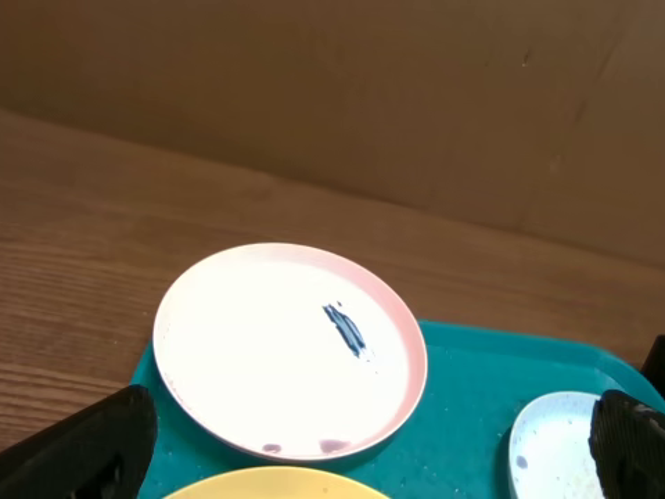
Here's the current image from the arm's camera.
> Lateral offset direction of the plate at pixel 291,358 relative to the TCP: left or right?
left
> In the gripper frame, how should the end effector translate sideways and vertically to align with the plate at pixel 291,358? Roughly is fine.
left: 0.06 meters, then down: 0.13 meters
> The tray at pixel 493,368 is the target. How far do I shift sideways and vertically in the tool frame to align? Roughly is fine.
right: 0.10 meters, then down: 0.18 meters
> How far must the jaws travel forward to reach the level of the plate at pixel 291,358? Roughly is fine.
0.18 meters
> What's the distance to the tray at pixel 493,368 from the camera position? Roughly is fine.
0.38 meters
